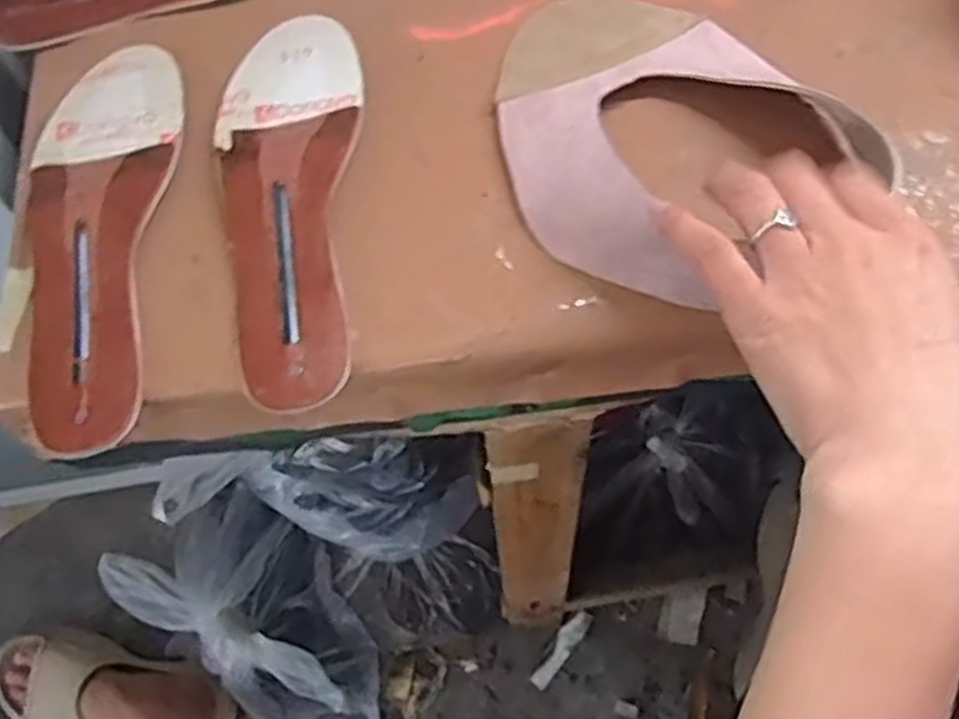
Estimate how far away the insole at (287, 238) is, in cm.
44.6
